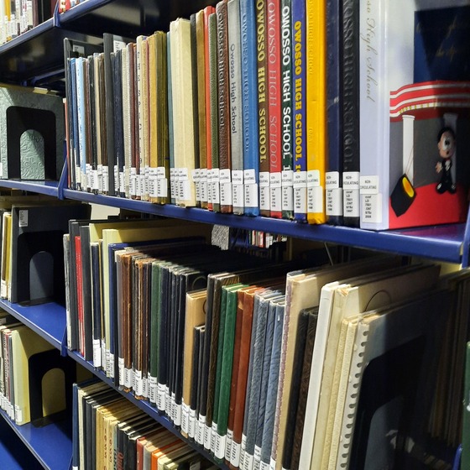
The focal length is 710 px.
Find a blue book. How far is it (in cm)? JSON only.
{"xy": [255, 373], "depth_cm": 99.7}
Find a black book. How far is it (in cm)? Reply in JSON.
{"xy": [110, 110], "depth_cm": 122.8}
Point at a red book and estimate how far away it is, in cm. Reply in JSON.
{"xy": [208, 96], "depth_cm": 101.9}
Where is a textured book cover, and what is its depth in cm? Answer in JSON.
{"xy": [183, 111], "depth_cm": 105.3}
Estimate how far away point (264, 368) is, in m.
0.985
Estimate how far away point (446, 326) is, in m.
0.934
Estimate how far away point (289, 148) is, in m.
0.913
